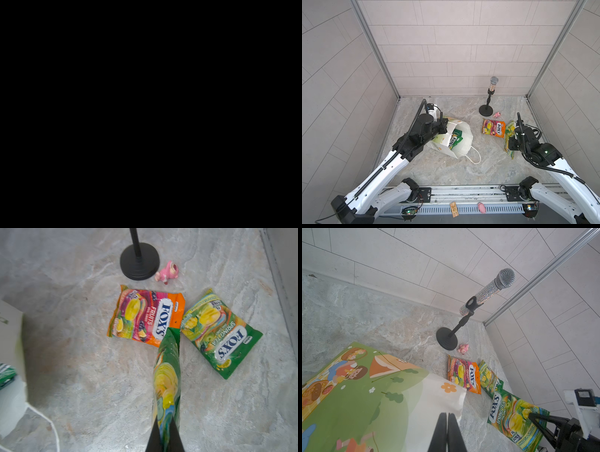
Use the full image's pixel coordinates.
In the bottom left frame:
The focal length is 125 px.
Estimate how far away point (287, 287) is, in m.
0.373
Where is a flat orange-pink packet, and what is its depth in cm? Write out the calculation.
Pixel: (146, 317)
Edge pixels: (115, 308), (181, 322)
Span in the image = sqrt((181 - 115)**2 + (322 - 308)**2) = 67 px
Actual span ~ 15.8 cm
Depth = focal length * actual span / span in the image = 125 * 15.8 / 67 = 29.5 cm
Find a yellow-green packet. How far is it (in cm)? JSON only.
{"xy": [222, 333], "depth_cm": 27.8}
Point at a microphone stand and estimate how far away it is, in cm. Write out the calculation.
Pixel: (146, 266)
Edge pixels: (123, 250), (159, 262)
Span in the image = sqrt((159 - 123)**2 + (262 - 250)**2) = 38 px
Actual span ~ 11.4 cm
Depth = focal length * actual span / span in the image = 125 * 11.4 / 38 = 37.5 cm
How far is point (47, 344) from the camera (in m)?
0.313
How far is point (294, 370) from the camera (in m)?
0.281
